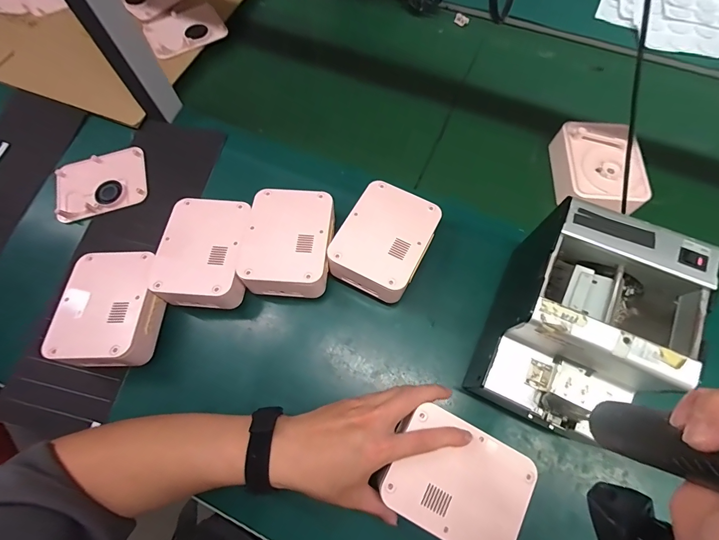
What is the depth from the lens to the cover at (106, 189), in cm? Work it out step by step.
Opposite edges: (55, 197), (145, 170)
Actual size across the view: about 13.5 cm
Size in pixels = sqrt((145 - 55)^2 + (197 - 170)^2) = 94 px
Focal length: about 350 px
Distance = focal length * actual size / size in pixels = 350 * 13.5 / 94 = 50.3 cm
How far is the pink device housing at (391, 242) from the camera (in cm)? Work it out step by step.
Opposite edges: (406, 191), (356, 288)
Actual size across the view: about 13.5 cm
Size in pixels = sqrt((406 - 356)^2 + (288 - 191)^2) = 109 px
Distance = focal length * actual size / size in pixels = 350 * 13.5 / 109 = 43.3 cm
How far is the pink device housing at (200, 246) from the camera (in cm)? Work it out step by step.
Opposite edges: (200, 198), (200, 307)
Actual size across the view: about 13.2 cm
Size in pixels = 307 - 198 = 109 px
Distance = focal length * actual size / size in pixels = 350 * 13.2 / 109 = 42.4 cm
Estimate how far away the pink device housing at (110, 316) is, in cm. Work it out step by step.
Opposite edges: (56, 308), (165, 308)
Actual size across the view: about 12.6 cm
Size in pixels = 165 - 56 = 109 px
Distance = focal length * actual size / size in pixels = 350 * 12.6 / 109 = 40.5 cm
